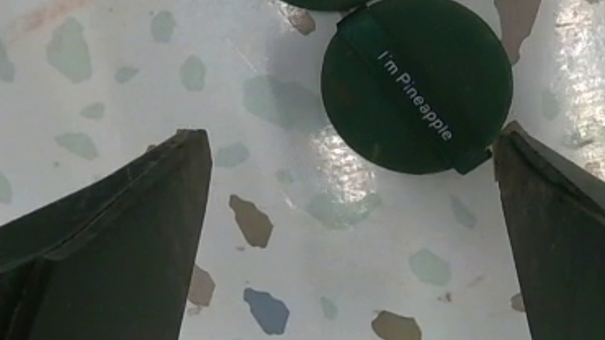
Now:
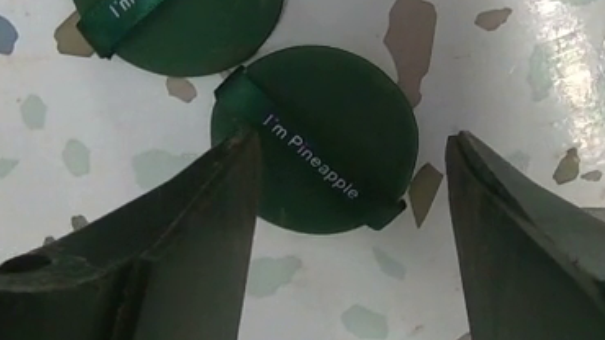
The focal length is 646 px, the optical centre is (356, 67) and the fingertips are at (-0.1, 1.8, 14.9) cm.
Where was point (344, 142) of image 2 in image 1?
[446, 87]
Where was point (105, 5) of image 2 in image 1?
out of view
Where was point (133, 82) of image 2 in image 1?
[259, 9]
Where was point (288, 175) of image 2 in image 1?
[388, 111]
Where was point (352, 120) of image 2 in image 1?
[456, 67]
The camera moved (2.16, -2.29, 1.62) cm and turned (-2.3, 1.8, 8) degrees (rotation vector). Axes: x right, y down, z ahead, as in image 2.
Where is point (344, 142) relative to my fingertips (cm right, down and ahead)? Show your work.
Same point in image 1: (446, 87)
Lens distortion: small
Corrected for the turn = (446, 87) rotated by (2.3, -1.8, -8) degrees = (426, 50)
Shift in y = 50 - 142 = -92 px
Pixels from centre = 50 - 67 = -17 px
Depth = (focal length * move down - pixels from centre * move ahead) / shift = (646 * (-2.29) - (-17) * 1.62) / (-92) = (-1479.34 - (-27.54)) / (-92) = -1451.8 / (-92) = 15.8 cm
Right of the camera = (x - centre x) * depth / focal length = (344 - 356) * 15.8 / 646 = -0.3 cm
Down from the camera = (y - centre y) * depth / focal length = (142 - 67) * 15.8 / 646 = 1.8 cm
From the fingertips = (right, down, depth) - fingertips = (-0.3, 1.8, 15.8) - (-0.1, 1.8, 14.9) = (-0.2, 0.0, 0.9) cm
Between the fingers? maybe
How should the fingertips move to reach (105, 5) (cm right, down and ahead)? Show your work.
Same point in image 1: out of view, so can't triangulate
Depth ≈ 14.8 cm
Right of the camera = (x - centre x) * depth / focal length = (105 - 356) * 14.8 / 646 = -5.8 cm
Down from the camera = (y - centre y) * depth / focal length = (5 - 67) * 14.8 / 646 = -1.4 cm
From the fingertips = (right, down, depth) - fingertips = (-5.8, -1.4, 14.8) - (-0.1, 1.8, 14.9) = (-5.7, -3.2, -0.1) cm
Between the fingers? no
